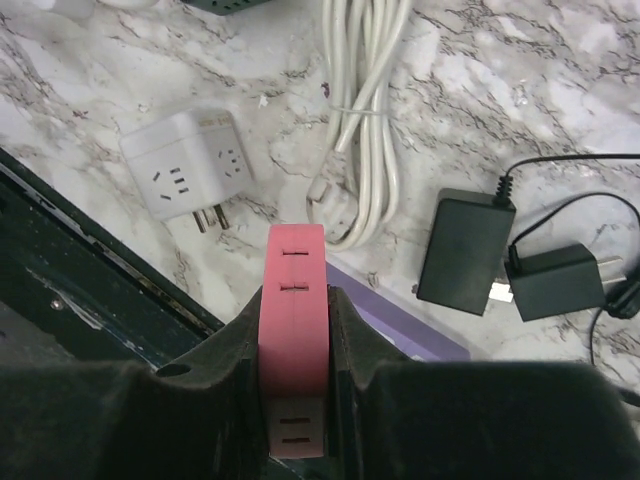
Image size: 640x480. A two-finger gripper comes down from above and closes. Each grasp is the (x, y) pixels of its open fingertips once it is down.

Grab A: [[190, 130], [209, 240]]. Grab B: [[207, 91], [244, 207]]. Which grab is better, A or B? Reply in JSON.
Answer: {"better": "B", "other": "finger_hits_object"}

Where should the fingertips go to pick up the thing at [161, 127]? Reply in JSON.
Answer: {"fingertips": [[164, 105], [225, 215]]}

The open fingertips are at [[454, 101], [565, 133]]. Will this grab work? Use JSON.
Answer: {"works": false, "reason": "misses"}

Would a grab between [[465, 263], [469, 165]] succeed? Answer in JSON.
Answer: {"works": false, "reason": "finger_hits_object"}

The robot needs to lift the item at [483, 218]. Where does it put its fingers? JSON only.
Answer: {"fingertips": [[404, 231], [510, 277]]}

